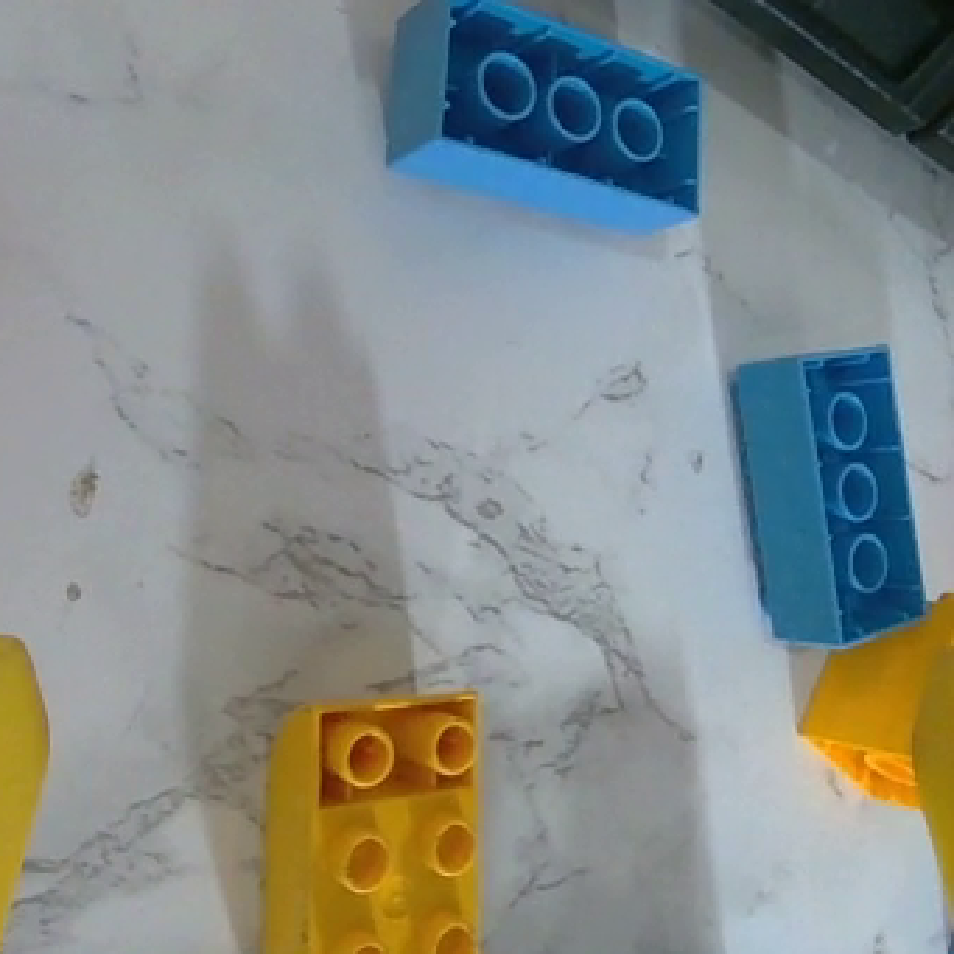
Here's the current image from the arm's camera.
By how much should the gripper move forward to bring its tips level with the yellow brick at (370, 854)? Answer in metres. Tell me briefly. Looks like 0.044 m.
side-to-side offset of the yellow brick at (370, 854) from fingertips
Answer in metres. Tell me briefly. 0.017 m to the left to line up with the yellow brick at (370, 854).
What is the up/down distance the TCP must travel in the tool frame to align with the yellow brick at (370, 854)? Answer in metres. Tell me briefly. Just 0.082 m down.
